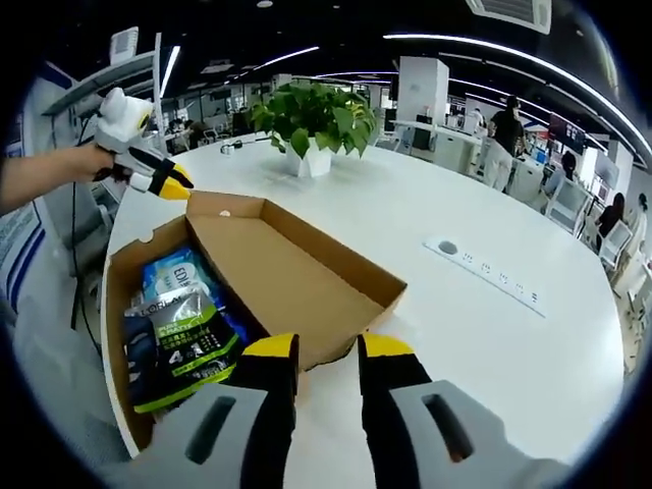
Query: Find the distance between the spot at pixel (457, 105) and the camera. (in metres) Round it.
Result: 4.4 meters
Query: Is it the spot at pixel (400, 72) or the spot at pixel (437, 137) that's farther from the camera?
Result: The spot at pixel (400, 72)
Query: So how far away from us is the spot at pixel (216, 94) in this picture, in metres? Round it.
Result: 4.7 meters
Query: distance from camera to the spot at pixel (402, 114), in metres? Round it.
Result: 4.6 meters
Query: i need the depth for the spot at pixel (272, 118)
(in metres) Round it.
Result: 0.5 meters
